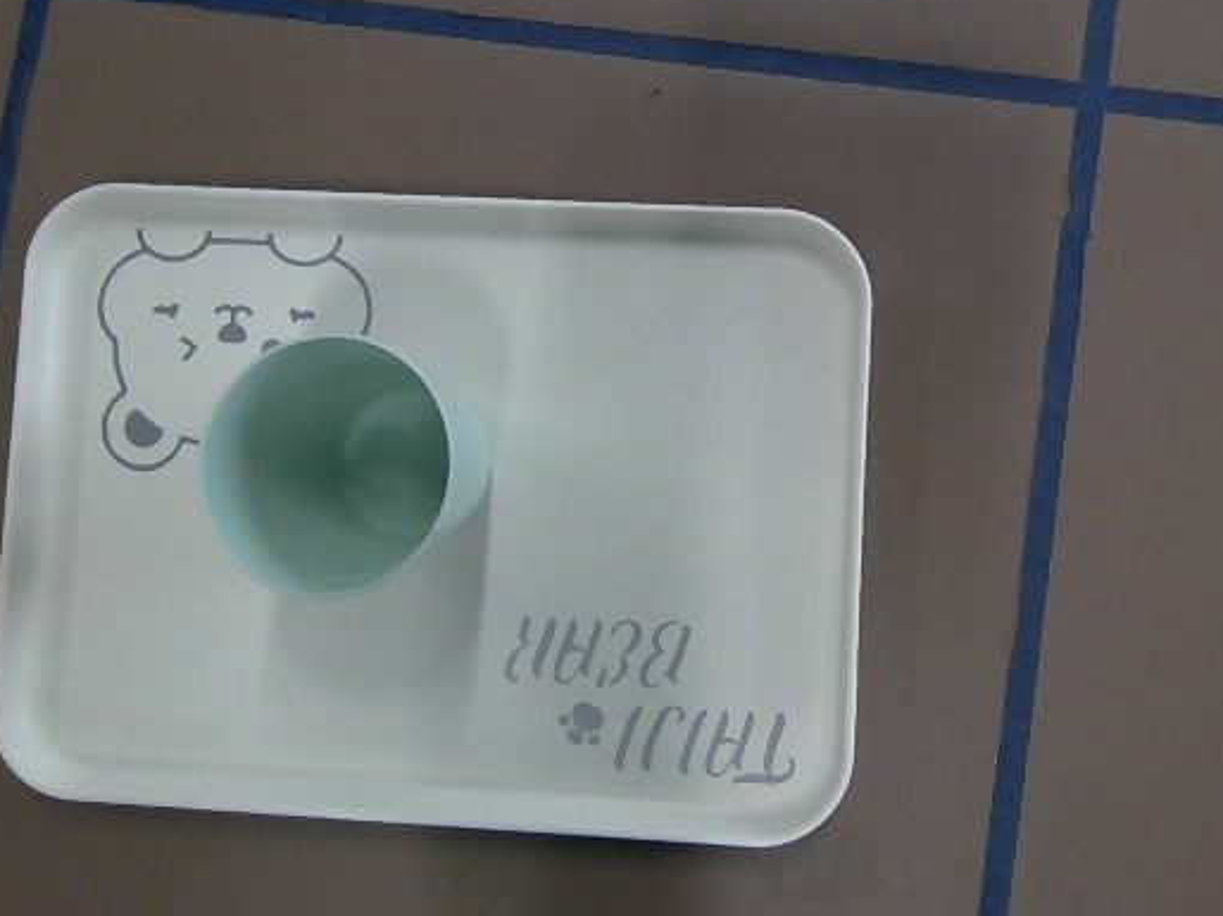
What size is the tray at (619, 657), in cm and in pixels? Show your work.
Actual size ≈ 31.2 cm
Edges: (7, 485), (860, 533)
Size in the image = √((860 − 7)² + (533 − 485)²) = 854 px
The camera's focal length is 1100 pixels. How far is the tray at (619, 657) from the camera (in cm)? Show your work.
Depth = focal length × actual size / size in the image = 1100 × 31.2 / 854 = 40.2 cm
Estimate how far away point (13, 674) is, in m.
0.399
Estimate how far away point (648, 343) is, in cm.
40.3
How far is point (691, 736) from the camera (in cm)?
39.3
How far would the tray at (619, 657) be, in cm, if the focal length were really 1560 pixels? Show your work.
Depth = focal length × actual size / size in the image = 1560 × 31.2 / 854 = 57.0 cm
